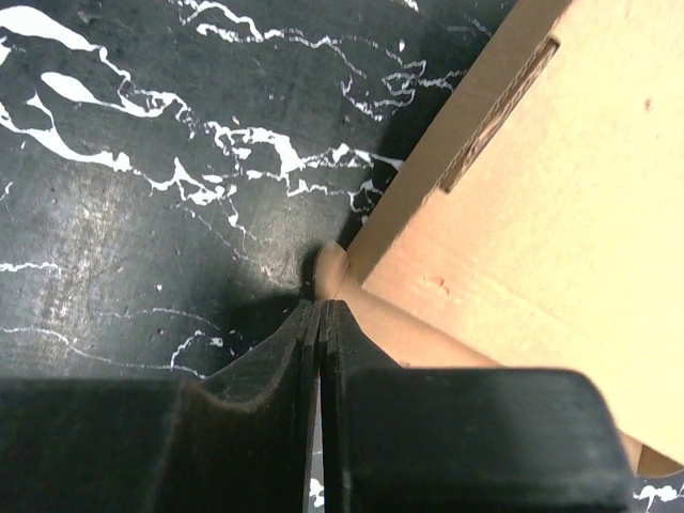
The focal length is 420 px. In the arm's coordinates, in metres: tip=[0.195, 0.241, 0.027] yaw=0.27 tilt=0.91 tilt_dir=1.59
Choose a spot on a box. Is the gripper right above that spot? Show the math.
Box: pixel (534, 203)
Where the gripper would land: (319, 307)
Gap right in the image ~ 0.060 m
Gap up in the image ~ 0.035 m
Image right, in the arm's axes = (cos(yaw), sin(yaw)) = (cos(0.27), sin(0.27)) = (0.964, 0.267)
Image up, in the arm's axes = (-sin(yaw), cos(yaw)) = (-0.267, 0.964)
Move = gap right * image right + gap up * image up = 0.060 * (0.964, 0.267) + 0.035 * (-0.267, 0.964) = (0.048, 0.050) m
Goal = tip + move = (0.195, 0.241) + (0.048, 0.050) = (0.243, 0.291) m
Length of the move = sqrt(0.048**2 + 0.050**2) = 0.069 m
Lined up (within 0.02 m)? 0.069 >= 0.02, so no
